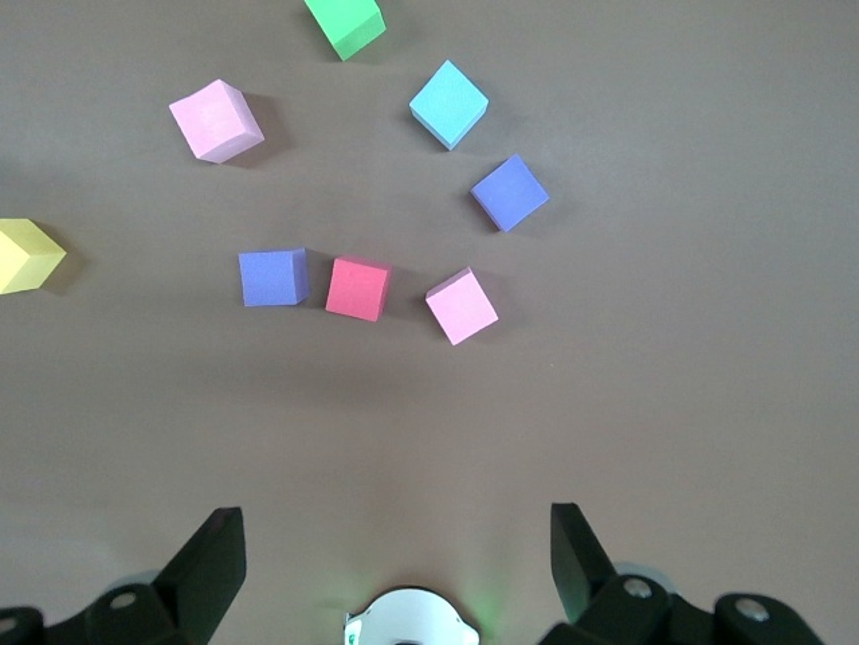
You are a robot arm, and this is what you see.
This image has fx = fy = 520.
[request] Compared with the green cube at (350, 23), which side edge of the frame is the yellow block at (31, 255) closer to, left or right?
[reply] Left
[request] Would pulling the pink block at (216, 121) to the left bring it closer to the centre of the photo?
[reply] No
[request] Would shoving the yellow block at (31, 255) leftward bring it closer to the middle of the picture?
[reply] No
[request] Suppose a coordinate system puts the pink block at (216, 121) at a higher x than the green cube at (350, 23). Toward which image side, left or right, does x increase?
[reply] Left
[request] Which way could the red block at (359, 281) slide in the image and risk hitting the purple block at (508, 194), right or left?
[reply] Right
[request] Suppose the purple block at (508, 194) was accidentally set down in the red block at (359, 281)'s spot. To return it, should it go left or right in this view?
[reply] Right
